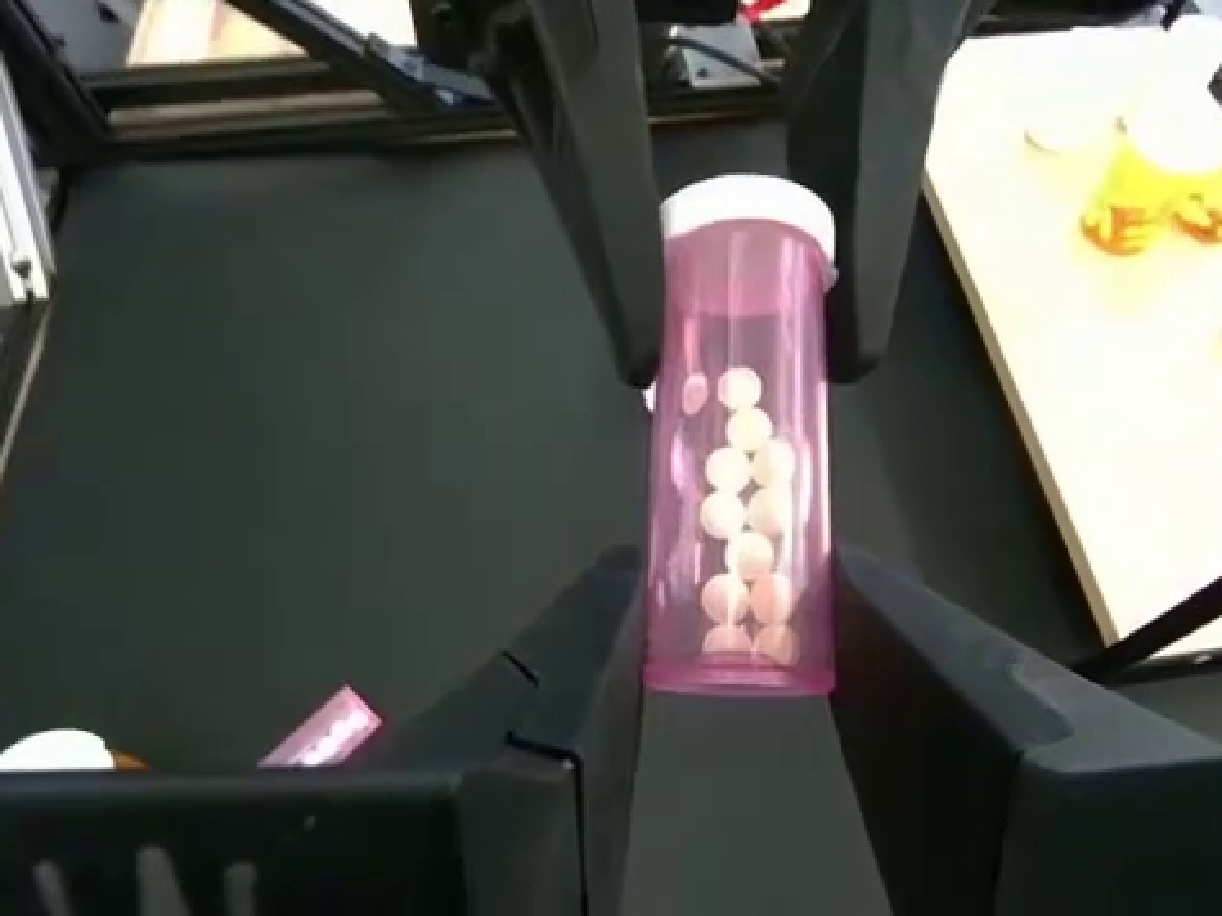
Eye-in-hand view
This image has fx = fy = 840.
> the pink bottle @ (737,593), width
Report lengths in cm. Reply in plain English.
Best guess: 2.1 cm.
